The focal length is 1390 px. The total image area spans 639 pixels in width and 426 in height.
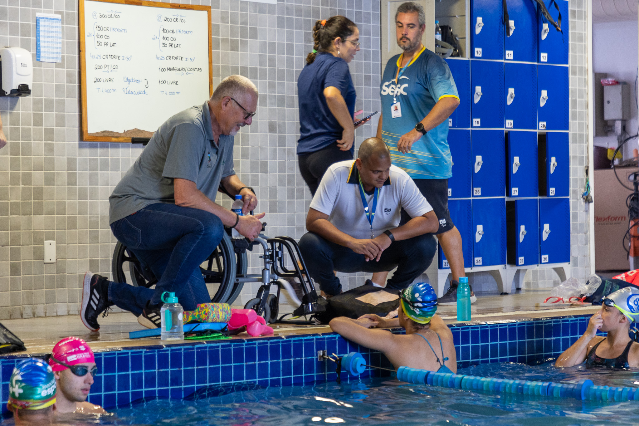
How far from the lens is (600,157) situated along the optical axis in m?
16.9

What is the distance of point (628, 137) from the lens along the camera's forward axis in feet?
55.4

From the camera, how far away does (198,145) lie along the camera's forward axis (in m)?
6.03

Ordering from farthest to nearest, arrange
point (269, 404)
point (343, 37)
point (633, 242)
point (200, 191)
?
point (633, 242) > point (343, 37) > point (200, 191) > point (269, 404)

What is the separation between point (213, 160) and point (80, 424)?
237 cm

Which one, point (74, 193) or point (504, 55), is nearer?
point (74, 193)

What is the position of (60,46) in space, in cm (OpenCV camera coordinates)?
(-167, -107, 896)

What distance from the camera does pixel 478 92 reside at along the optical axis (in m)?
10.6

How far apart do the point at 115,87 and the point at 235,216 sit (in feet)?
11.1

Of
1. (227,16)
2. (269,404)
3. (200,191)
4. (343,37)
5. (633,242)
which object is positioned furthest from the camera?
(633,242)

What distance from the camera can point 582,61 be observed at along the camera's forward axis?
12.4 metres

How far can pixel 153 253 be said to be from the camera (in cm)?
652

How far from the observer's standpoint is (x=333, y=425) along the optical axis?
4.49m

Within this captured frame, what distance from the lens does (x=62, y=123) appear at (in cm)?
901

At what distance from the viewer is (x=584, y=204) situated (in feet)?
40.5

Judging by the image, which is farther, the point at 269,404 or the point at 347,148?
the point at 347,148

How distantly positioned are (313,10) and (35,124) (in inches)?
101

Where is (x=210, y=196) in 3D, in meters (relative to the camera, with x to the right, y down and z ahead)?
(-0.52, -0.08, 6.62)

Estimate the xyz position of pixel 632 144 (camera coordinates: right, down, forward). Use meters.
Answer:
(3.82, -0.84, 16.94)

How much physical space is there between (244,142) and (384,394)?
500 cm

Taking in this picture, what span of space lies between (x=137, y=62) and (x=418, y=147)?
2.16 m

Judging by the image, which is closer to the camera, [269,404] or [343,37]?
[269,404]

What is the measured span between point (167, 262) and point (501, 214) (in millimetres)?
4964
